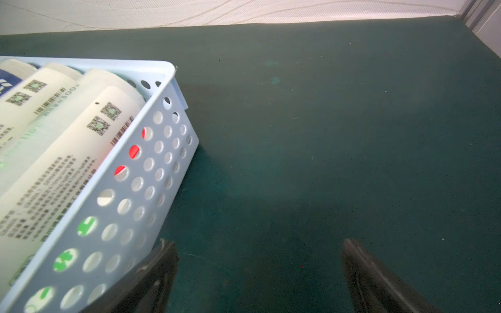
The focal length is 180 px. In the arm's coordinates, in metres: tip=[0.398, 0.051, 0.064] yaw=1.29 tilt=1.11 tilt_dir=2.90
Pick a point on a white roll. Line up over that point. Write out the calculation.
White roll: pixel (68, 168)
Spot straight below the gripper: (264, 268)
Gap right in the picture ≈ -0.133 m
Gap up in the picture ≈ 0.048 m
Picture right, in the arm's axes = (cos(yaw), sin(yaw)) = (cos(1.29), sin(1.29)) = (0.277, 0.961)
Picture up, in the arm's axes = (-sin(yaw), cos(yaw)) = (-0.961, 0.277)
Move = gap right × picture right + gap up × picture up = -0.133 × (0.277, 0.961) + 0.048 × (-0.961, 0.277) = (-0.083, -0.115) m
Goal = tip + move = (0.398, 0.051) + (-0.083, -0.115) = (0.315, -0.064) m
Distance to move = √((-0.083)² + (-0.115)²) = 0.142 m
Already lined up (within 0.02 m)? 0.142 ≥ 0.02, so no
